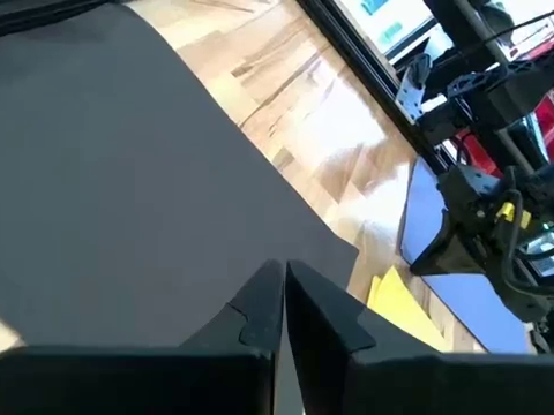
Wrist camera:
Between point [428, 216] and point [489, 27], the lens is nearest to point [428, 216].
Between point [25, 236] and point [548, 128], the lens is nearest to point [25, 236].
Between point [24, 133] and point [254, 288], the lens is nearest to point [254, 288].
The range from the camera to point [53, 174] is 8.2 in.
